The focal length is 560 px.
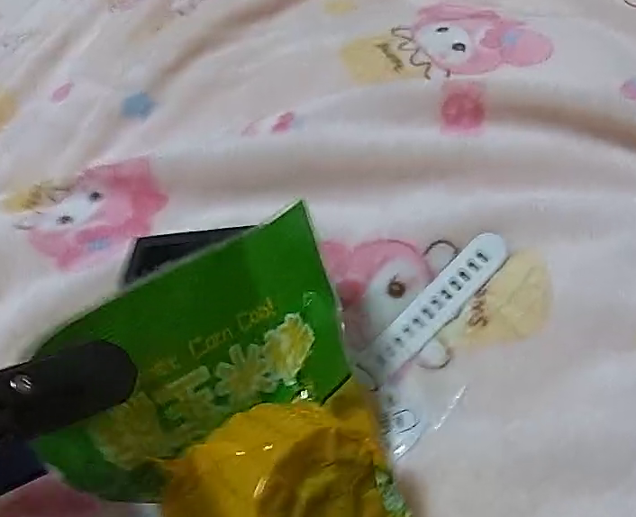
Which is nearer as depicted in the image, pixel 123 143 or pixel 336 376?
pixel 336 376

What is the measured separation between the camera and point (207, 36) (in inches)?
12.69

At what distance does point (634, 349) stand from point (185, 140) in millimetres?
225

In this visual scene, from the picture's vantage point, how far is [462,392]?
17.1 cm

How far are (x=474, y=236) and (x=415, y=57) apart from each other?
0.118 metres

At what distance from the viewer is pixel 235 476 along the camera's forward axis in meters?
0.125

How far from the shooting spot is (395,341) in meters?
0.189

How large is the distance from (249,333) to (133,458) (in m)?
0.048

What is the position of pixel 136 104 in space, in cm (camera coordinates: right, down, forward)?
(-10.4, -9.6, 31.3)

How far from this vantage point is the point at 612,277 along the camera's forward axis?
18.2 cm

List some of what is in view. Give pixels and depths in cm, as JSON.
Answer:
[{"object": "corn snack packet", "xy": [287, 478], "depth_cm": 12.5}, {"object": "white watch strap", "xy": [436, 298], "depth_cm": 19.5}]

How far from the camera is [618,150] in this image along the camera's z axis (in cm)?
21.4

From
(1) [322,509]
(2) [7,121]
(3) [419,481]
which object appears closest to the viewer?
(1) [322,509]

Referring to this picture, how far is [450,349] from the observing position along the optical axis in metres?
0.181

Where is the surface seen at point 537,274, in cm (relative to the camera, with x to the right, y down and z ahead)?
(7.8, 0.2, 19.0)

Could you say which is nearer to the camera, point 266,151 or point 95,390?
point 95,390

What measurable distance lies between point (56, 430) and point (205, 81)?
0.234 m

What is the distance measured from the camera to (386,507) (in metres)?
0.135
